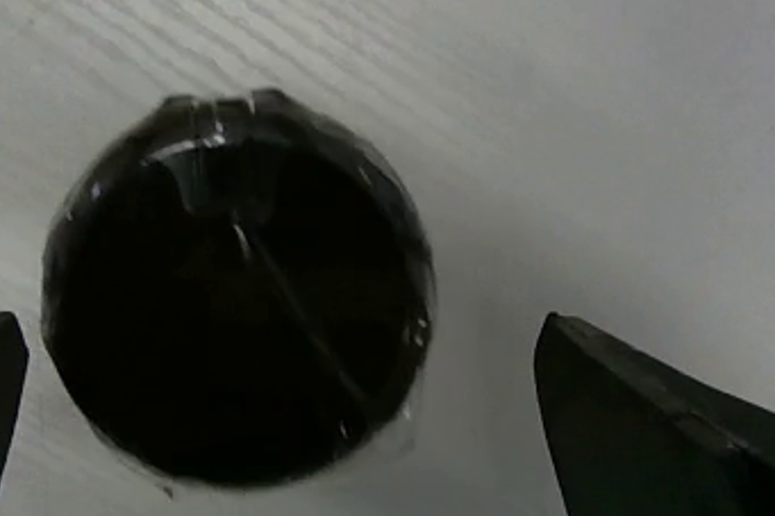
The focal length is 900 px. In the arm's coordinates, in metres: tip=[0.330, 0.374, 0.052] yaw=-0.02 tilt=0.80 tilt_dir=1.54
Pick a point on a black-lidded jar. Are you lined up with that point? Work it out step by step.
Black-lidded jar: at (237, 287)
Going straight down, the gripper lands at: (273, 333)
Error right in the picture ≈ -0.003 m
Error up in the picture ≈ 0.016 m
Picture right, in the arm's axes = (cos(yaw), sin(yaw)) = (cos(-0.02), sin(-0.02)) = (1.000, -0.020)
Picture up, in the arm's axes = (-sin(yaw), cos(yaw)) = (0.020, 1.000)
Move = error right × picture right + error up × picture up = -0.003 × (1.000, -0.020) + 0.016 × (0.020, 1.000) = (-0.003, 0.016) m
Goal = tip + move = (0.330, 0.374) + (-0.003, 0.016) = (0.327, 0.390) m
Distance to move = √((-0.003)² + 0.016²) = 0.016 m
Lined up (within 0.02 m)? 0.016 < 0.02, so yes
